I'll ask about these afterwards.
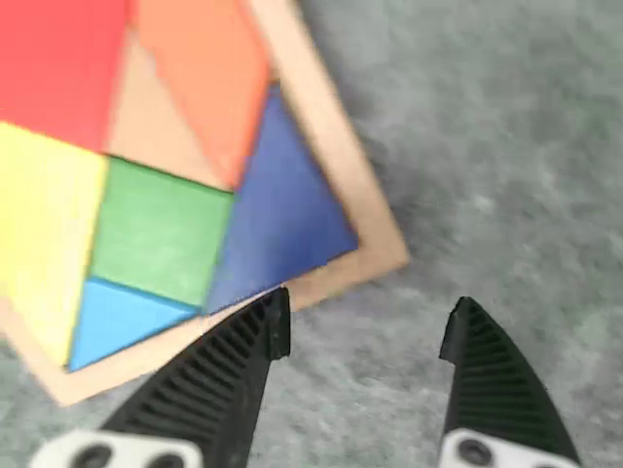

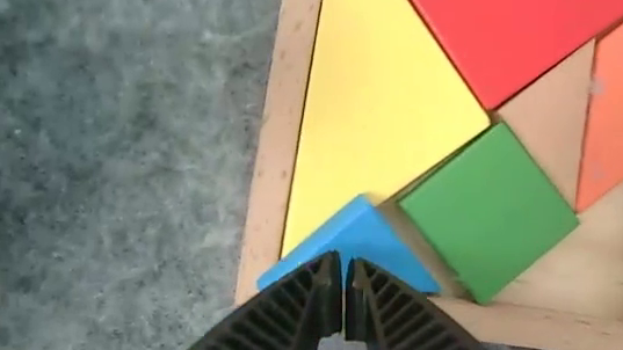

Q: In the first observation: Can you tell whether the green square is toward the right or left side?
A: Left.
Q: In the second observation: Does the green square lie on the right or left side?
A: Right.
